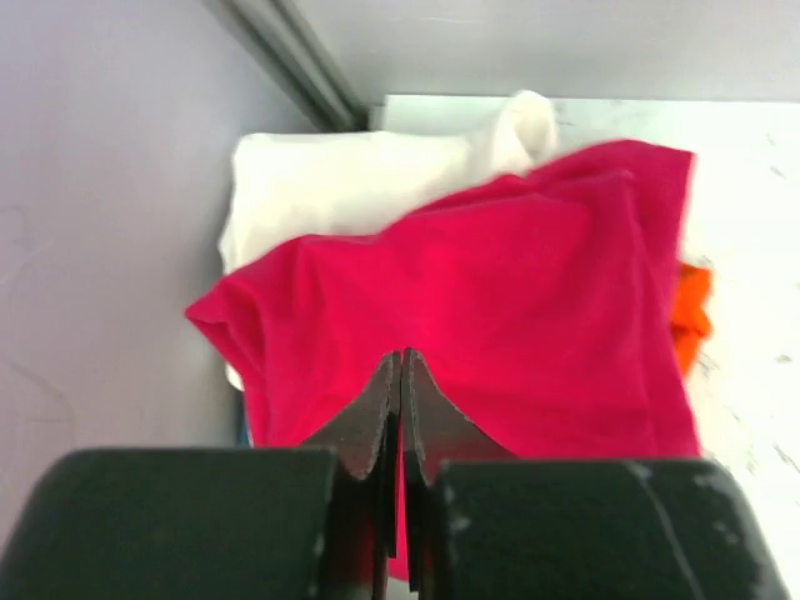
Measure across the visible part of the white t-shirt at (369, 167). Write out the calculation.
Actual size ≈ 17.8 cm
Endpoints: (231, 206), (555, 117)
Size in pixels = √((555 − 231)² + (206 − 117)²) = 336 px
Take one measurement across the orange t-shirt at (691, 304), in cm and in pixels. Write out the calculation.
Actual size ≈ 6.6 cm
Endpoints: (691, 264), (691, 371)
Size in pixels = 371 − 264 = 107 px
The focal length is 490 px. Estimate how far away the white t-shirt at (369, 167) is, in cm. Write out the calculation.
Depth = focal length × actual size ÷ size in pixels = 490 × 17.8 ÷ 336 = 26.0 cm
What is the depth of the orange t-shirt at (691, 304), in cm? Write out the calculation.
Depth = focal length × actual size ÷ size in pixels = 490 × 6.6 ÷ 107 = 30.2 cm
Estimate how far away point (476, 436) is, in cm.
8.4
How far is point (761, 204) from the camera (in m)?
0.320
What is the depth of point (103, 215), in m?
0.208
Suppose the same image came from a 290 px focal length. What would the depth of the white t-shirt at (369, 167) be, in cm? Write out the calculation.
Depth = focal length × actual size ÷ size in pixels = 290 × 17.8 ÷ 336 = 15.4 cm
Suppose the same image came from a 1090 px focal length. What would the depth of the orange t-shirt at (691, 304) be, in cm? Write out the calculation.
Depth = focal length × actual size ÷ size in pixels = 1090 × 6.6 ÷ 107 = 67.2 cm
